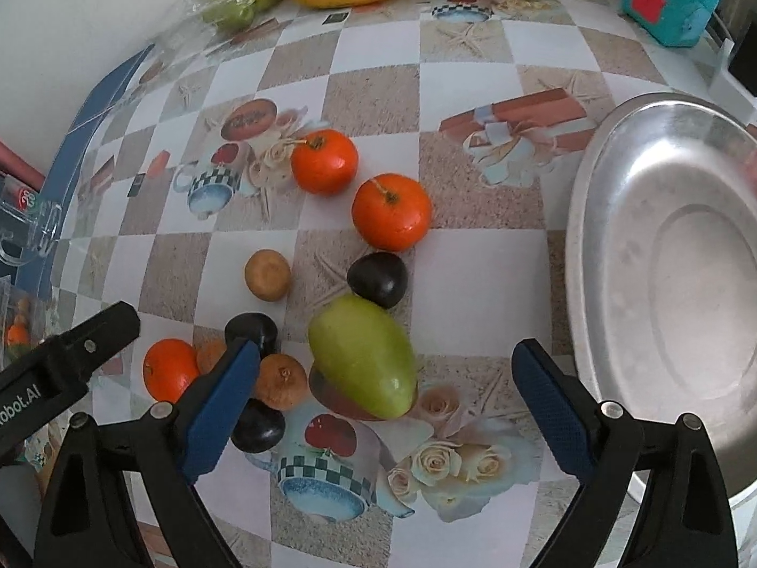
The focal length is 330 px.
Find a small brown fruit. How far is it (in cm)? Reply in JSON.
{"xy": [267, 270], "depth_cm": 15.2}
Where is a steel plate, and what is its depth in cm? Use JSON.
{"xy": [655, 345], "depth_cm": 11.5}
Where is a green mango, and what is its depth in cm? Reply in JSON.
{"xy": [362, 350], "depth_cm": 11.6}
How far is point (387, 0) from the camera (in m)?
0.243
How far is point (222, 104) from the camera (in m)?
0.239
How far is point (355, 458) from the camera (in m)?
0.131
